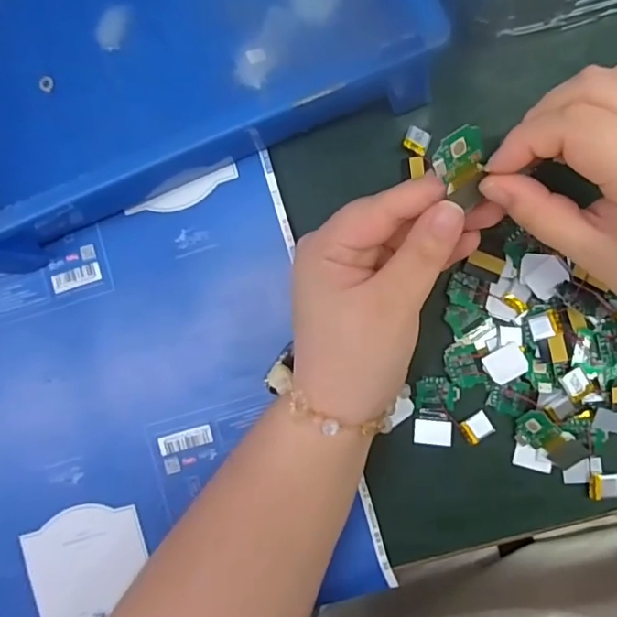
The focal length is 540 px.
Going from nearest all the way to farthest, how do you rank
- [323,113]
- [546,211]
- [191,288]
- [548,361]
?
[546,211] → [548,361] → [323,113] → [191,288]

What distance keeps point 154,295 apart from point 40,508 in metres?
0.150

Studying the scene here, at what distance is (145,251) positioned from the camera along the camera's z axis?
35.0cm

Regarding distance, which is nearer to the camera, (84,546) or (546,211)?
(546,211)

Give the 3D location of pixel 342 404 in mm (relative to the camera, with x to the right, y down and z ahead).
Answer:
(18, 42, 255)

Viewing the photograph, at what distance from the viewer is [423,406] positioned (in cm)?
31.8

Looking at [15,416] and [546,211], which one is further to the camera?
[15,416]

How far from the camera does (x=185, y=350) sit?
1.159 feet

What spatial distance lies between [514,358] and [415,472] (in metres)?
0.090

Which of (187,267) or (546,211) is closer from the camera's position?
(546,211)

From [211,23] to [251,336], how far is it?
0.193m

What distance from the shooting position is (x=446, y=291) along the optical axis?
0.307 metres

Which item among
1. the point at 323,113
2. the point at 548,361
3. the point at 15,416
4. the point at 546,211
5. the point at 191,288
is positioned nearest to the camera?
the point at 546,211

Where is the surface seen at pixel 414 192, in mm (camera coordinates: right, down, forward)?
(47, -51, 226)

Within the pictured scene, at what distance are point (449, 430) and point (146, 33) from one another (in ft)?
0.991

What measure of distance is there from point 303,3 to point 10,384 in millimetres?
297

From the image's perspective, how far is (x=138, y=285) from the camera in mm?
354

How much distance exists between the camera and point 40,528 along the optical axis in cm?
37.4

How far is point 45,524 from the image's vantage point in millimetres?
374

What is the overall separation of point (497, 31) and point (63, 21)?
269mm

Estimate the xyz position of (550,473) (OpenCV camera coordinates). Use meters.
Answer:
(0.141, 0.093, 0.304)

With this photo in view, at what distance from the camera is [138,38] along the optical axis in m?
0.340

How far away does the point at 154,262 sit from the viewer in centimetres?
34.9
